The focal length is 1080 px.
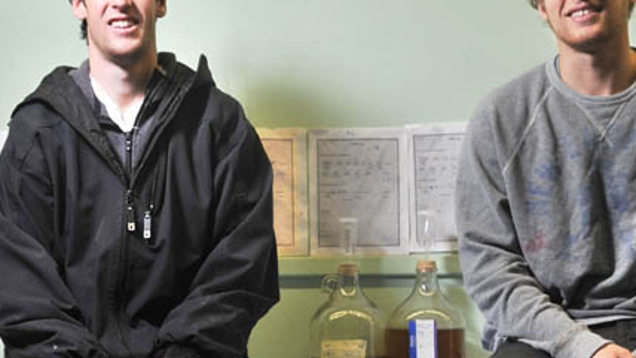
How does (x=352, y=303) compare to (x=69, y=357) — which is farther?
(x=352, y=303)

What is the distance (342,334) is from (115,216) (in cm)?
53

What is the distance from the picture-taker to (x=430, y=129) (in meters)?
2.23

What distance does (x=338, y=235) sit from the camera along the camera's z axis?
2.24 metres

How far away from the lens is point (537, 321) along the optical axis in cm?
171

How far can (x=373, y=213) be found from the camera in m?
2.24

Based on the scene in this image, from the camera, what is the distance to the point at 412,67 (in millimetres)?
2244

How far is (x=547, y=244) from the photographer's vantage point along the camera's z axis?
70.8 inches

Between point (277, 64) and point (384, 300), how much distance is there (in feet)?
1.77

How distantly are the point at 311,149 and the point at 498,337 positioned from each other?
64cm

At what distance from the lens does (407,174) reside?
224cm

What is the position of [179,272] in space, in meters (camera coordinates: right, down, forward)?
(-0.24, 0.16, 1.86)

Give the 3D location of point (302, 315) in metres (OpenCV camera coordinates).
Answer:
(-0.03, 0.28, 2.25)

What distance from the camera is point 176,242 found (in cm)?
186

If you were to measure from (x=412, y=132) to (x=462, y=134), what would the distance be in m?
0.10

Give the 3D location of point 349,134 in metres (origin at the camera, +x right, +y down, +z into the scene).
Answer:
(0.07, -0.09, 2.25)

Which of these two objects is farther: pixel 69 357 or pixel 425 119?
pixel 425 119

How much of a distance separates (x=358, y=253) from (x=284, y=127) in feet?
1.00

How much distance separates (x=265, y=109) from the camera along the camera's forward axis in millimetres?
2274

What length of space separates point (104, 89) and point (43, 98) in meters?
0.11

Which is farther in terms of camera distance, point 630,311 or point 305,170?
point 305,170
